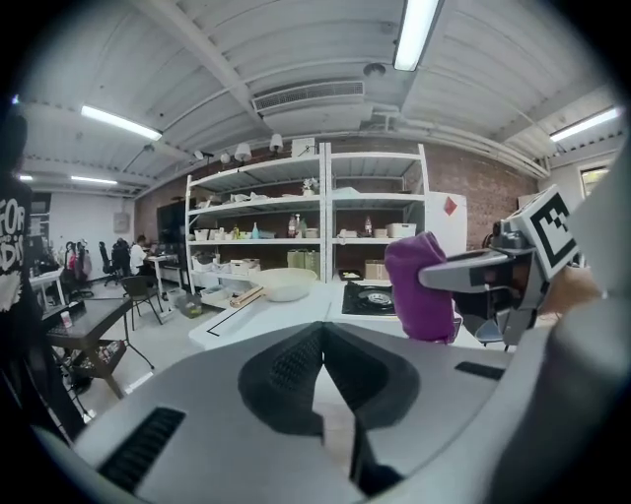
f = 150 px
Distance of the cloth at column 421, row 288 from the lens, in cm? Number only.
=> 16.2
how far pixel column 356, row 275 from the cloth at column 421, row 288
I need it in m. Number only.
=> 1.389
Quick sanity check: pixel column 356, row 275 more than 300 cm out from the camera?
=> nope
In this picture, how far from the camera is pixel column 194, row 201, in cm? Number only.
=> 180.0
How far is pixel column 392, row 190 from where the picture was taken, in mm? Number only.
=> 1848
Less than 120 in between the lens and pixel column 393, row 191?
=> yep
